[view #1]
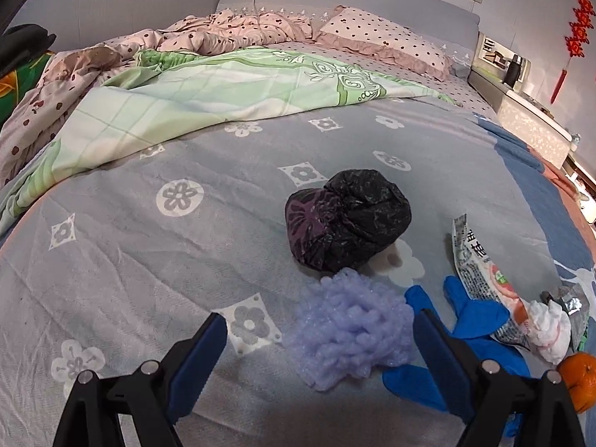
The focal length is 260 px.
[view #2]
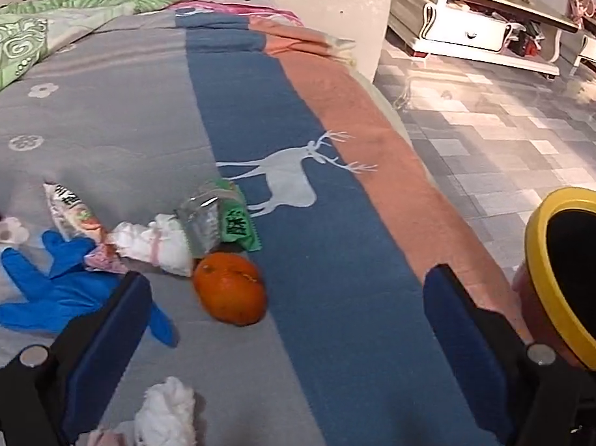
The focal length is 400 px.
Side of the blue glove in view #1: right.
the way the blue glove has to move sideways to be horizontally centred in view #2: right.
